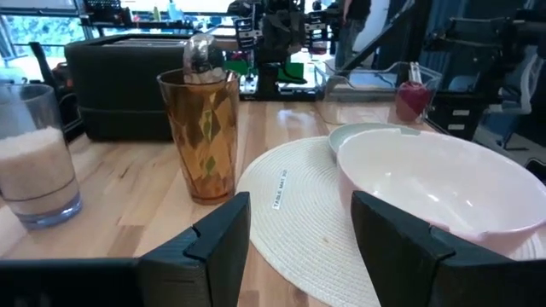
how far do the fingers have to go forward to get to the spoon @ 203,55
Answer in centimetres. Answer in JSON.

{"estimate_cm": 19.6}

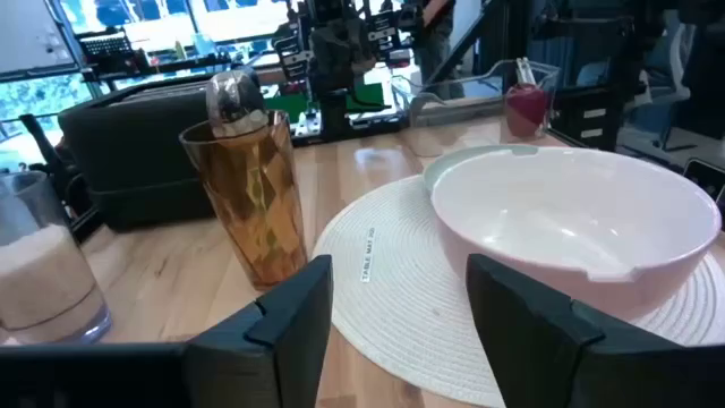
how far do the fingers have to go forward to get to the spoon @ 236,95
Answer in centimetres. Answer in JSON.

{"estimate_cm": 19.2}

